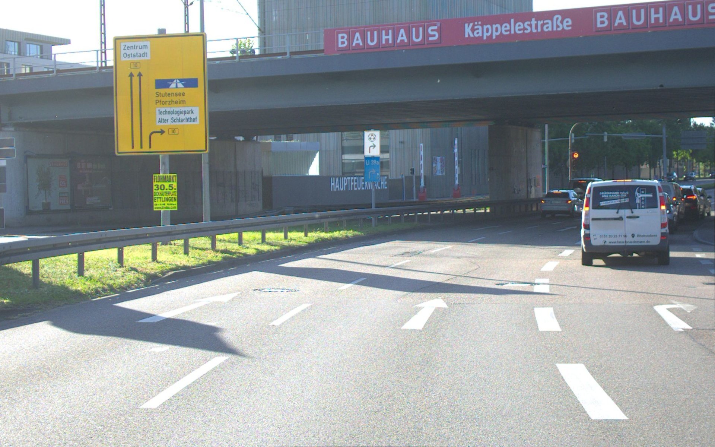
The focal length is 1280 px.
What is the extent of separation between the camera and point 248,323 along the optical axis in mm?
16165

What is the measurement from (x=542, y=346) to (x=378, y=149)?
32.0m

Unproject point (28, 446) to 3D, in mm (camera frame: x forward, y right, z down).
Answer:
(8045, -2058, 1424)

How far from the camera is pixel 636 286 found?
23.6 m

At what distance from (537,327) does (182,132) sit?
1789cm

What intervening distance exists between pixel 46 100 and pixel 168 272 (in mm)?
38880

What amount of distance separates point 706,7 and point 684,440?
121 ft

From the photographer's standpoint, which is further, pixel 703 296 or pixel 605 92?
pixel 605 92

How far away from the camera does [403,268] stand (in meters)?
28.4

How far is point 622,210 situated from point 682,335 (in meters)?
12.2

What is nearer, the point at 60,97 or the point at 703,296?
the point at 703,296

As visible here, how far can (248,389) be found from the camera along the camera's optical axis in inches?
420

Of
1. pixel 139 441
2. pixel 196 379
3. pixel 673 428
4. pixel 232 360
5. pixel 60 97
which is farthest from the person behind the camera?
pixel 60 97

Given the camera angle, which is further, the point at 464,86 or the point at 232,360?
the point at 464,86

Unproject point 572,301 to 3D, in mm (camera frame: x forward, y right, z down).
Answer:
(19985, 3409, 1288)

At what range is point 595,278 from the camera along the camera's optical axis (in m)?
26.2

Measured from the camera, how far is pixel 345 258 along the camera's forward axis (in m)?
32.0

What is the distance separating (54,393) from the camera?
10.3m

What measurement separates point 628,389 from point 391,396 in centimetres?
208

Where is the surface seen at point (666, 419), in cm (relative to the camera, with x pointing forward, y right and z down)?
(936, 229, 146)

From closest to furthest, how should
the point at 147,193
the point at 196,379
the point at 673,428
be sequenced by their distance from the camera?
the point at 673,428, the point at 196,379, the point at 147,193

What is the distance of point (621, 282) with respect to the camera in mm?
24706

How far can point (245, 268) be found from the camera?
27.0m
